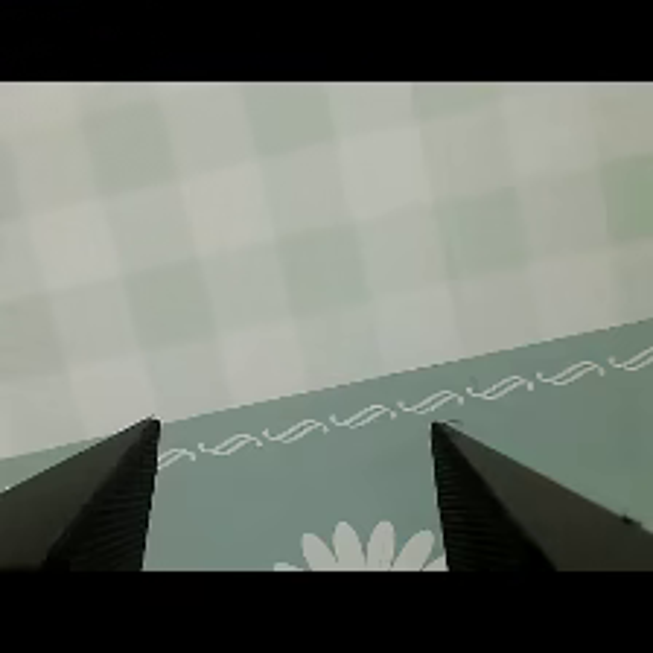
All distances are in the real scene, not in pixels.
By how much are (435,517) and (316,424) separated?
7.8 centimetres

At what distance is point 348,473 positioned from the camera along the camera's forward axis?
355 millimetres

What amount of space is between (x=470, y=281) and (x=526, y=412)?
0.234 feet

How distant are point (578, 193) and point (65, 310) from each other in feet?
0.832

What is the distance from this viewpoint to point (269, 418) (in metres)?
0.352

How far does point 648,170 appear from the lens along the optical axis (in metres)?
0.326

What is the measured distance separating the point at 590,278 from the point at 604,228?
24 millimetres

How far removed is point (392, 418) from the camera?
34.9 cm

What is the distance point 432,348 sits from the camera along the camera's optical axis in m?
0.343

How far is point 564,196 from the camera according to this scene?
0.329m

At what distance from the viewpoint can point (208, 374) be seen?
350mm

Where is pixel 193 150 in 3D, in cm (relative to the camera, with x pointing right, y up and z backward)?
(-5.2, 8.9, -33.2)

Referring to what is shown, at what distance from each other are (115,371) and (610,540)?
0.991 ft

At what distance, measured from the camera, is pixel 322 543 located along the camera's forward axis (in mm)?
361

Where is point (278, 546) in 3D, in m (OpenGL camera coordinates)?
(-0.013, -0.108, -0.362)

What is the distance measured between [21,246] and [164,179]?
79 mm

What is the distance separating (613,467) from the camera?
0.349m

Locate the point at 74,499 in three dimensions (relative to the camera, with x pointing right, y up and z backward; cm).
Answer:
(-3.2, -2.3, -9.9)
